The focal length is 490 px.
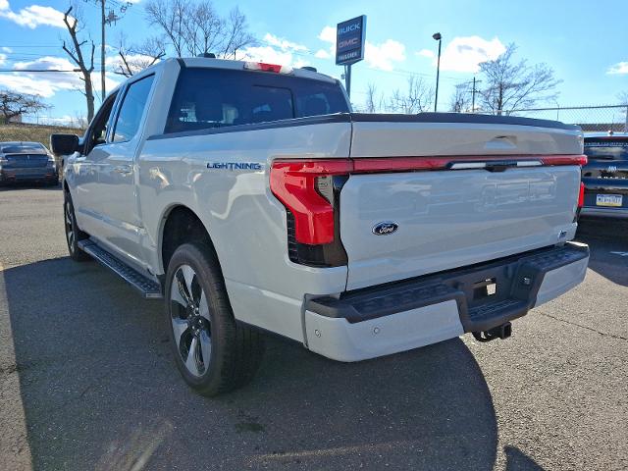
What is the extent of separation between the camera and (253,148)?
234 centimetres

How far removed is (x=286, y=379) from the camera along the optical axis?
10.5ft

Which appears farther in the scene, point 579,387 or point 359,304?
point 579,387

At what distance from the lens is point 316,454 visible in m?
2.43

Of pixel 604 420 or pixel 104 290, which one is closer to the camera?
pixel 604 420

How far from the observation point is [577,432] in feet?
8.56

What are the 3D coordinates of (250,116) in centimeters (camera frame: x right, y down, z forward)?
(-51, -95, 396)

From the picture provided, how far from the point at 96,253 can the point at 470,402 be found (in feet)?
12.7

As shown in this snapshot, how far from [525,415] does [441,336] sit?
36.1 inches

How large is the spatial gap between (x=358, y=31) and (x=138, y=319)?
1396cm

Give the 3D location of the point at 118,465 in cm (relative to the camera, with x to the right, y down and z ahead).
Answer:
(-92, 108, 233)

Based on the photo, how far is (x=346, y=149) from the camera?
2.04 metres

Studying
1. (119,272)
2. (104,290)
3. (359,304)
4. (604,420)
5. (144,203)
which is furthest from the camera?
(104,290)

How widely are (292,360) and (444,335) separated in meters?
1.42

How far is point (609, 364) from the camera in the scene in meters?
3.41

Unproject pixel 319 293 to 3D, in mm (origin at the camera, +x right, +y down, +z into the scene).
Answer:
(23, 249, 2109)

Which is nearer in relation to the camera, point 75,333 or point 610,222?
point 75,333

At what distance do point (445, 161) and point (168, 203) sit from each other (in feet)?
5.60

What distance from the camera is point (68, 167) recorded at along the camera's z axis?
19.8 feet

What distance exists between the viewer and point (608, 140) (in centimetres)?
688

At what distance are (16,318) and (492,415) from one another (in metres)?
3.90

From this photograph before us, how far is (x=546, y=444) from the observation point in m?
2.50

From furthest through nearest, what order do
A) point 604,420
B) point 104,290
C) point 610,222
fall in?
point 610,222 > point 104,290 > point 604,420
